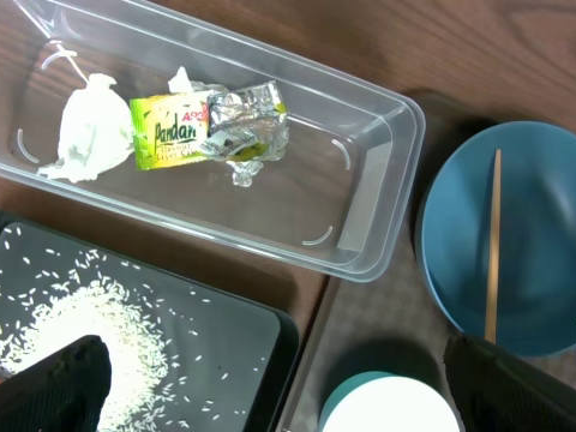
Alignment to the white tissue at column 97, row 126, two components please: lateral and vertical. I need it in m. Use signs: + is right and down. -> [-0.135, -0.003]
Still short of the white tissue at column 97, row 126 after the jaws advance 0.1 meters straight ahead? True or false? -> True.
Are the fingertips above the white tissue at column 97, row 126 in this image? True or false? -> False.
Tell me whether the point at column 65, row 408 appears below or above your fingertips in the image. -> Below.
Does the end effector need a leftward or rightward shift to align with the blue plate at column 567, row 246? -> right
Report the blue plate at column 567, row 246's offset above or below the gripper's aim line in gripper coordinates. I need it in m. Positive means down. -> 0.120
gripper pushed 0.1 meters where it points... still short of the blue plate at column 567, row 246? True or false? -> True.
